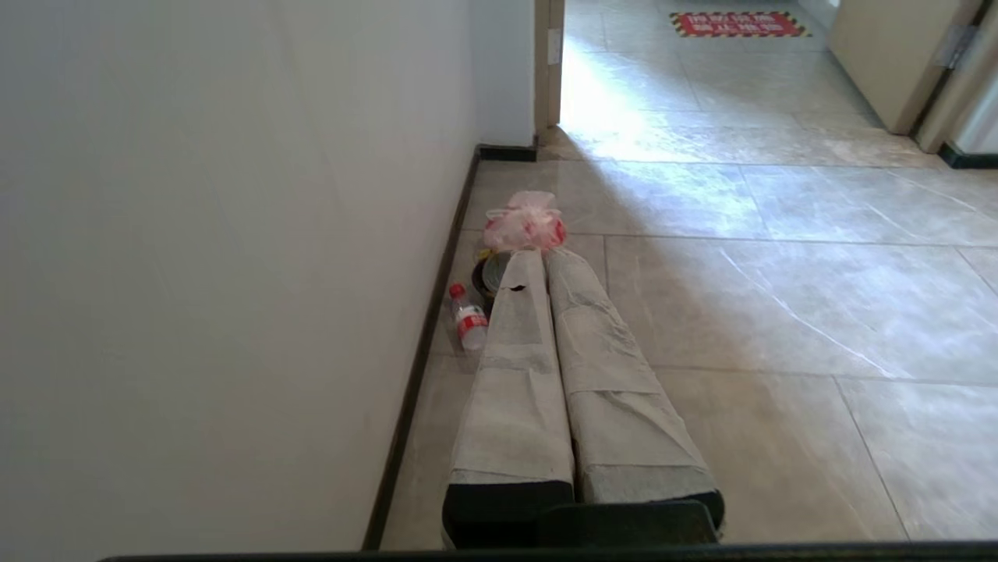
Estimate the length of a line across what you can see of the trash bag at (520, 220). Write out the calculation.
Physical size ≈ 17.0 cm
Edge pixels: (487, 223), (560, 218)
Size in pixels = √((560 - 487)² + (223 - 218)²) = 73 px
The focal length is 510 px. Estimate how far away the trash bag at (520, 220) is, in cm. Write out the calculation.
Depth = focal length · physical size / size in pixels = 510 · 17.0 / 73 = 118.8 cm
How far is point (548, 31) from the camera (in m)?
1.43
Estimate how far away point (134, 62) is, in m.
0.29
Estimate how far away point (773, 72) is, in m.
2.01
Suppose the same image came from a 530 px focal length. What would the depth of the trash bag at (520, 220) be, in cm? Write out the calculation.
Depth = focal length · physical size / size in pixels = 530 · 17.0 / 73 = 123.4 cm
